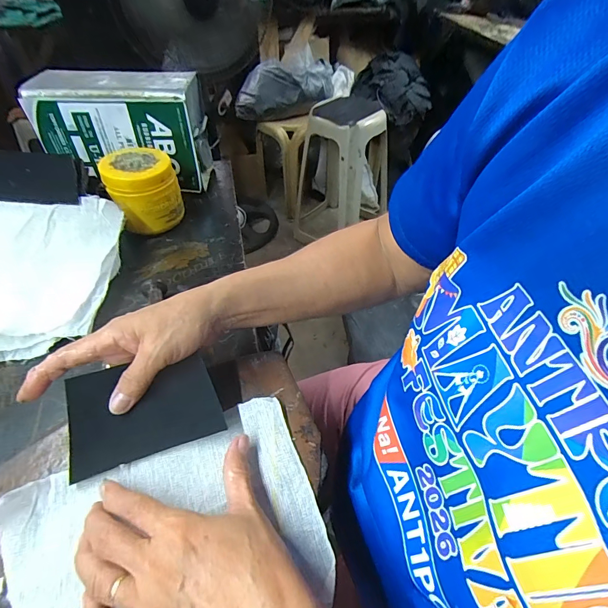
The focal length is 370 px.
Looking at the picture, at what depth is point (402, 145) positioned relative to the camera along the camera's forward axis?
1.69 metres

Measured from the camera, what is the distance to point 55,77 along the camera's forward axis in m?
0.54

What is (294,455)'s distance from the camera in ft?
0.97

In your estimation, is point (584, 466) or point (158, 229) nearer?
point (584, 466)

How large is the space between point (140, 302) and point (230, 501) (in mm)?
282

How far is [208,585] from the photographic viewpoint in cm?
20.5

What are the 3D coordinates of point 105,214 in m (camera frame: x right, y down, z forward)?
(-0.243, -0.109, 0.451)

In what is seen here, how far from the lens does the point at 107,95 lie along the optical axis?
1.705ft

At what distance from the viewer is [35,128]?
0.56m

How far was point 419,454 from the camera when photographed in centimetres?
23.4

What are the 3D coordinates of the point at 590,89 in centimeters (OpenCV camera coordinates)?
(12.3, -9.2, 15.8)

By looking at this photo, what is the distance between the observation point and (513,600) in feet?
0.55

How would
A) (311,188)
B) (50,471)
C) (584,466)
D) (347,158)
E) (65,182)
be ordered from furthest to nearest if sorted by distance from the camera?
(311,188)
(347,158)
(65,182)
(50,471)
(584,466)

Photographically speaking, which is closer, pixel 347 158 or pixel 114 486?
pixel 114 486

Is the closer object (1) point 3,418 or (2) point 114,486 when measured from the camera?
(2) point 114,486

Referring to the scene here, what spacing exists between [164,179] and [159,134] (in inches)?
4.09

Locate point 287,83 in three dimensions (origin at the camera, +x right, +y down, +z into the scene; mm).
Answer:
(-66, -881, 1473)

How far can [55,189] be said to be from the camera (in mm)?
434

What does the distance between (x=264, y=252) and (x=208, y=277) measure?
1.19m

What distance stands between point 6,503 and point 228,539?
163 millimetres

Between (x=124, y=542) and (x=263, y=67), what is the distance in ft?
5.37

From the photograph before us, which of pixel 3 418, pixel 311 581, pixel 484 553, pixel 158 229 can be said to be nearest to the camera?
pixel 484 553

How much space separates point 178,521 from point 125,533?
34 mm
